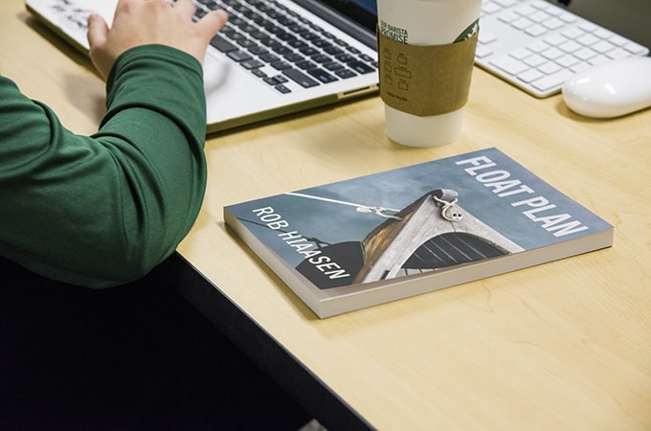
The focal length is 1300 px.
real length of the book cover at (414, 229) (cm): 25.3
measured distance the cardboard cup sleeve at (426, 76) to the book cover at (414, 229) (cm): 15.4
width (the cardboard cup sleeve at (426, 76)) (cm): 7.1
